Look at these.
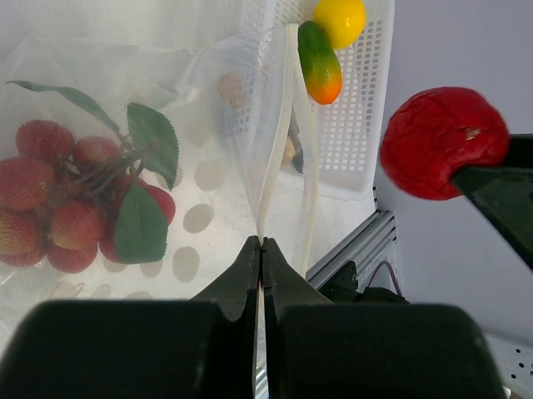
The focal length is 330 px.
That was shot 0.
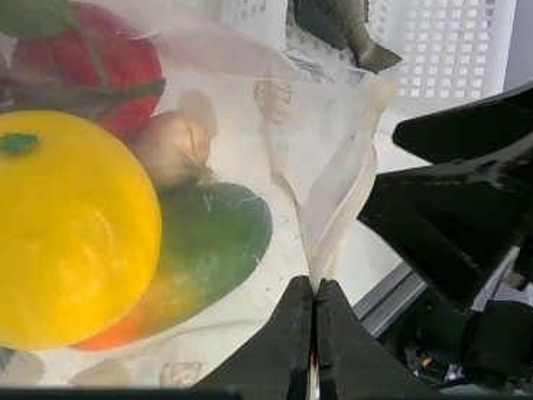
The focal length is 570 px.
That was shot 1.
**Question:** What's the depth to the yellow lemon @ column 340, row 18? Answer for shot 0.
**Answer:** 47.5 centimeters

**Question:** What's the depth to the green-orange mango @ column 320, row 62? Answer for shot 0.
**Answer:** 47.0 centimeters

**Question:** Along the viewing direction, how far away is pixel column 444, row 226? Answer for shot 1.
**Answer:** 23.7 centimeters

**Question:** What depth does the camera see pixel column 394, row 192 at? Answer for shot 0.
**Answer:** 78.5 centimeters

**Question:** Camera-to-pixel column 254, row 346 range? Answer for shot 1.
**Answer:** 9.5 centimeters

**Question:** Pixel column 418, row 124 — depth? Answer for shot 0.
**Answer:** 17.6 centimeters

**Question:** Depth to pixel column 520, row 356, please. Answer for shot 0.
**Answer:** 66.7 centimeters

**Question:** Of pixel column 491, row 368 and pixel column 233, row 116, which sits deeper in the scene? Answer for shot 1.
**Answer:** Pixel column 491, row 368

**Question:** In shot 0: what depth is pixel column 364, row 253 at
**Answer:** 72.6 centimeters

